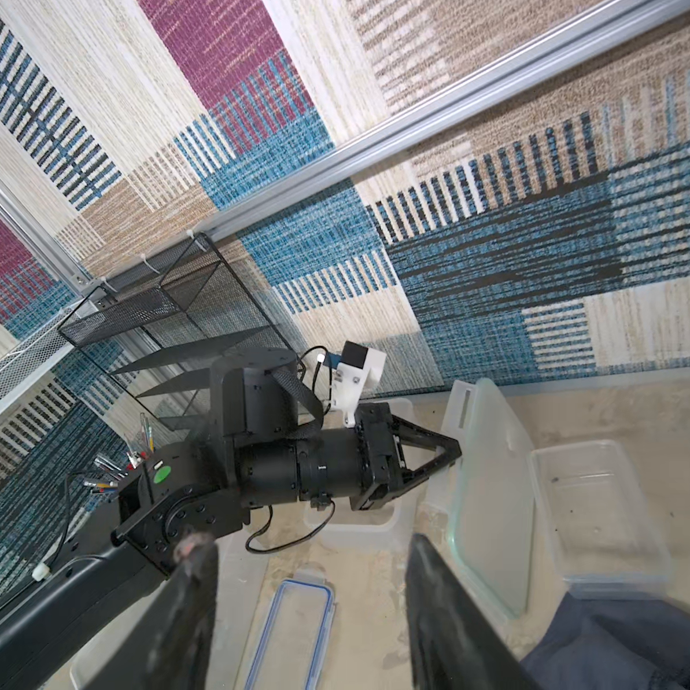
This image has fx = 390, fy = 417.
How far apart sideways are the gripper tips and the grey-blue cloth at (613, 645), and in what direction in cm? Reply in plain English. I need to move sideways to line up with the grey-blue cloth at (613, 645), and the move is 23.7 cm to the right.
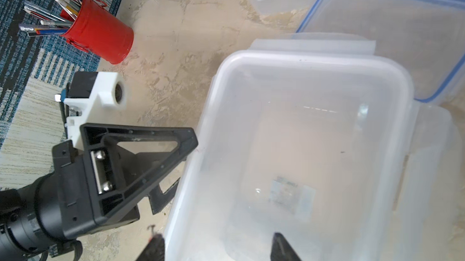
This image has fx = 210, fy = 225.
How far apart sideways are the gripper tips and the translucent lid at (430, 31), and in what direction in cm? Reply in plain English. I need to move sideways to line up with the translucent lid at (430, 31), and the move is 21.6 cm to the right.
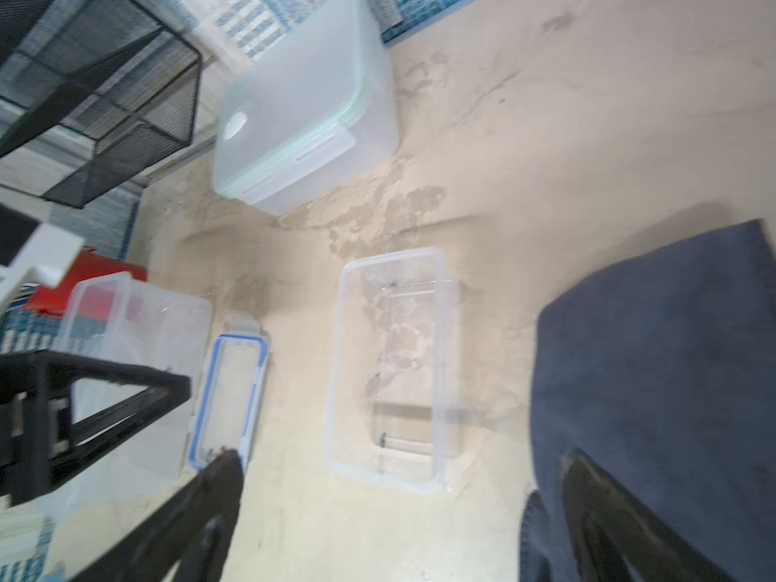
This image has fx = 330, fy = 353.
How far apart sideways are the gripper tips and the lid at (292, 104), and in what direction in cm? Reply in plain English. I need to move sideways to line up with the lid at (292, 104), and the move is 10.1 cm to the left.
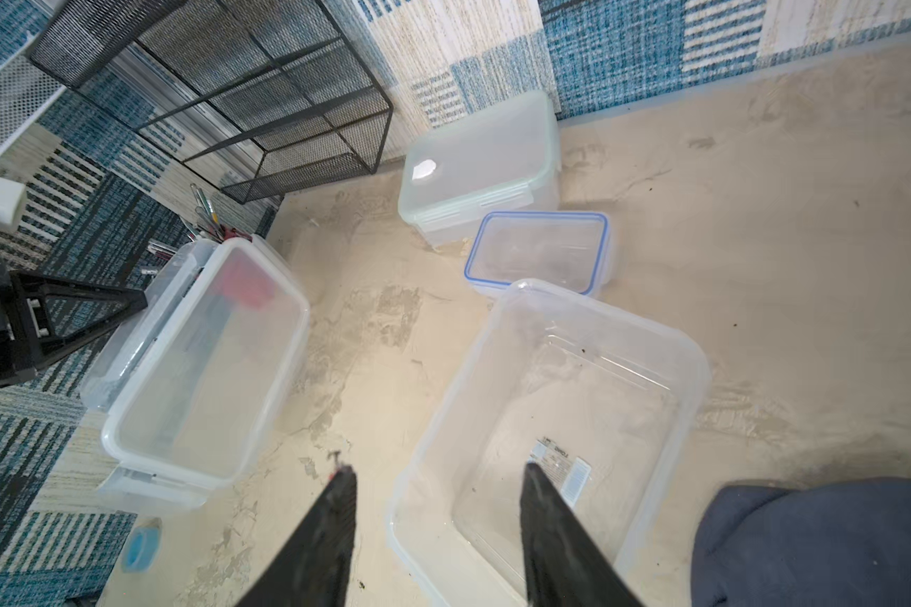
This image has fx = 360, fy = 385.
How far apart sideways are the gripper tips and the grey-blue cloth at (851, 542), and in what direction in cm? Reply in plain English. I need to move sideways to line up with the grey-blue cloth at (851, 542), and the move is 23.8 cm to the right.
